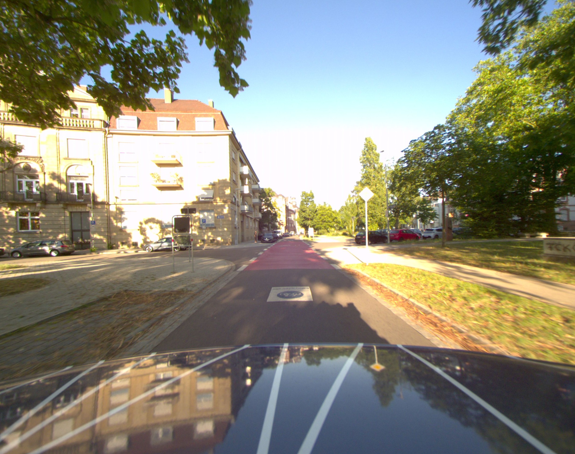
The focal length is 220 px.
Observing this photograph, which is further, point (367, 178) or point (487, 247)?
point (367, 178)

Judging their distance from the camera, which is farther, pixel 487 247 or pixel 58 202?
pixel 58 202

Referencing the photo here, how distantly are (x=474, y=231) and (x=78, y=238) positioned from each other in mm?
40583

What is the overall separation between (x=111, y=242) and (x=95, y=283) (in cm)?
2335

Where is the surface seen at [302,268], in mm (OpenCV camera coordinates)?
(615, 1771, 9220)

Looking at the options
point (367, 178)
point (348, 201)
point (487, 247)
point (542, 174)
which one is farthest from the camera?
point (367, 178)

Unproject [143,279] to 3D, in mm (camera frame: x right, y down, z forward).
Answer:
(-5255, 1899, 7939)

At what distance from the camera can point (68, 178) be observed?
24930 millimetres

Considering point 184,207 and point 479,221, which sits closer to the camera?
point 479,221

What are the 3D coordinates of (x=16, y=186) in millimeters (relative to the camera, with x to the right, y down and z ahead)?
(-29080, -4336, 23532)

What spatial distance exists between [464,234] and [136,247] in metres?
36.2

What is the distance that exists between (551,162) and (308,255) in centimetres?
2348

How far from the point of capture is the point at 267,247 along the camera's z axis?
2339cm

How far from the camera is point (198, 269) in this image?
9.96 m

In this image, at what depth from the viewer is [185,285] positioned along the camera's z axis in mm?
7002

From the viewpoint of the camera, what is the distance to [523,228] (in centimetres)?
1849

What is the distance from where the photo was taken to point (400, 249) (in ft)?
46.2

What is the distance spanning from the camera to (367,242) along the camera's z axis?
22.9 meters

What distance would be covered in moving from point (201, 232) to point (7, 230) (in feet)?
63.4

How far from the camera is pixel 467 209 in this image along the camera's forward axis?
19.5m

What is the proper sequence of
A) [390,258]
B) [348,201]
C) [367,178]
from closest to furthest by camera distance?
1. [390,258]
2. [348,201]
3. [367,178]

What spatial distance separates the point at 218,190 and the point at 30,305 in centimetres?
2325

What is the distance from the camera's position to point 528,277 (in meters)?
5.88
